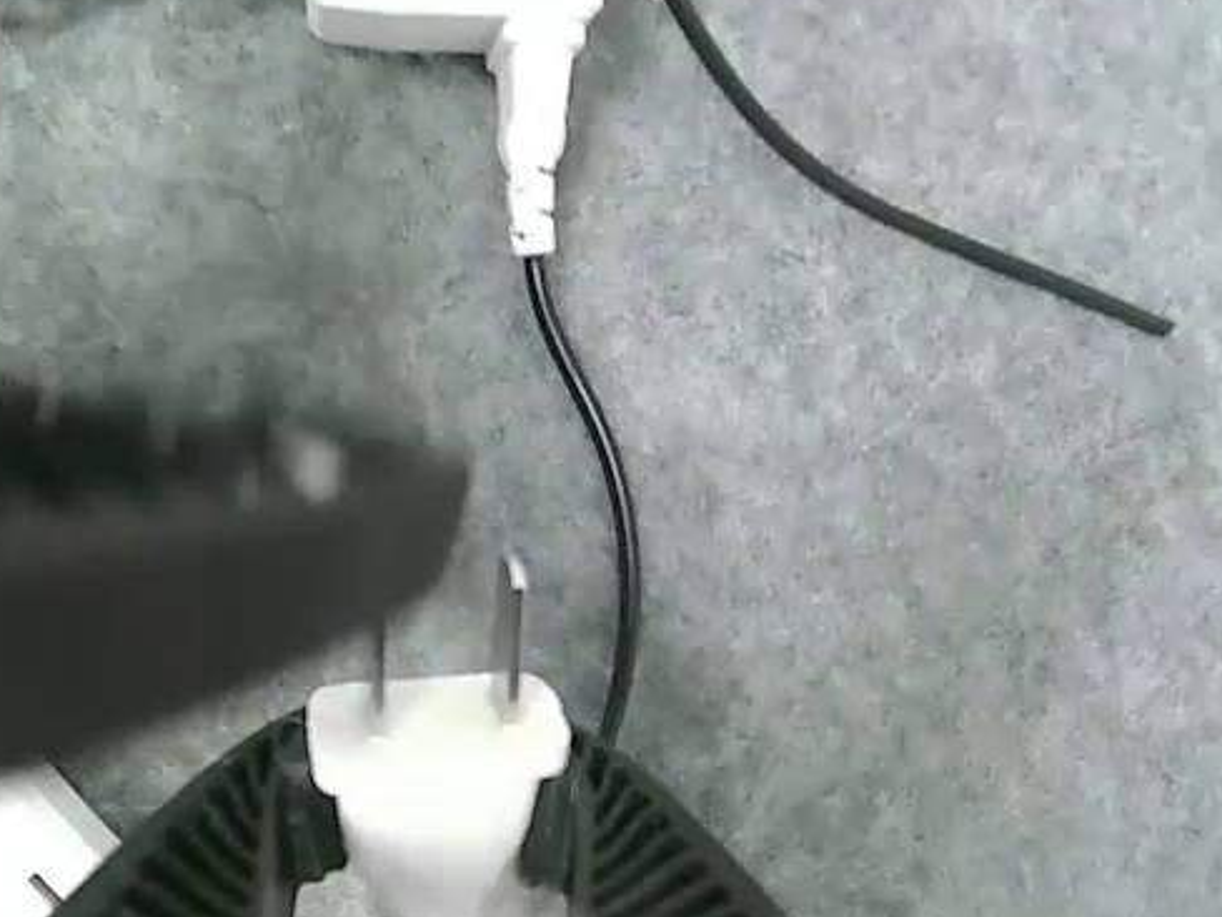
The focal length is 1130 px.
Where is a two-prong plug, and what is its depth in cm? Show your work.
Pixel: (436, 765)
Edges: (342, 827), (564, 763)
Span in the image = √((564 − 342)² + (827 − 763)²) = 231 px
Actual span ≈ 2.2 cm
Depth = focal length × actual span / span in the image = 1130 × 2.2 / 231 = 10.8 cm
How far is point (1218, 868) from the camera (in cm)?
24.3
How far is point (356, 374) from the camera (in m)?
0.207
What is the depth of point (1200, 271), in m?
0.246
